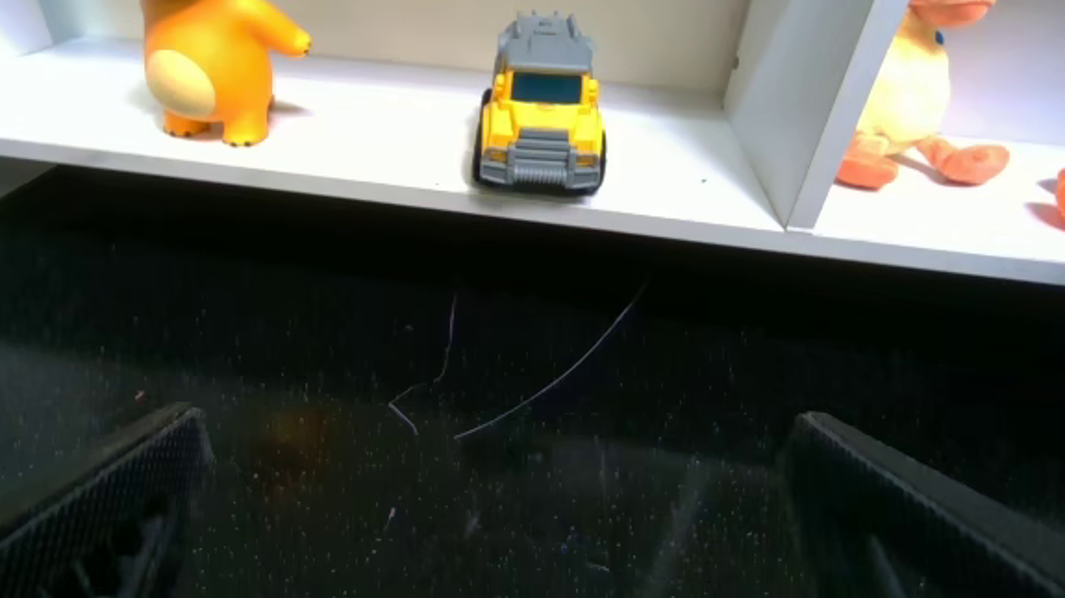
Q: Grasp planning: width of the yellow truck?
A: Approx. 5.3 centimeters.
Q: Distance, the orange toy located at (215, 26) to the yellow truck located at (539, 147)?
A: Approx. 17.5 centimeters.
